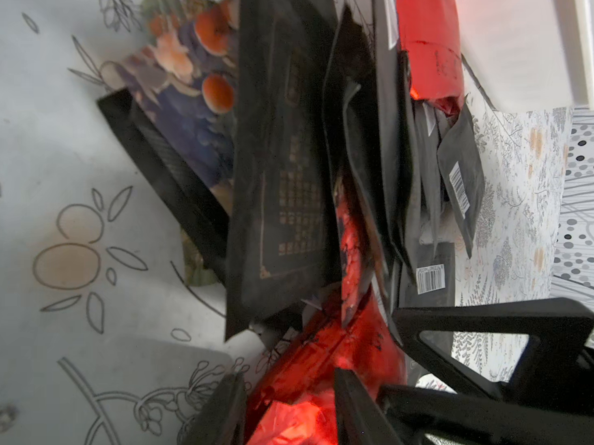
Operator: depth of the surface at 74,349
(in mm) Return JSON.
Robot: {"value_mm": 65}
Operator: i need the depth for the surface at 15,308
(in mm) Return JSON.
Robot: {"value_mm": 58}
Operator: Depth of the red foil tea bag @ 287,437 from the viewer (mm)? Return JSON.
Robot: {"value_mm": 98}
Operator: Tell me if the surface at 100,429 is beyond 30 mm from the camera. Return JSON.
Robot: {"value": true}
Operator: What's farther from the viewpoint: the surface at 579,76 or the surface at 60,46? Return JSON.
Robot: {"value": "surface at 579,76"}
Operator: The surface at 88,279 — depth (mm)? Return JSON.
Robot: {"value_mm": 67}
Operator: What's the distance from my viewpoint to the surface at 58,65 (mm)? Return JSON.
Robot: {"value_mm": 61}
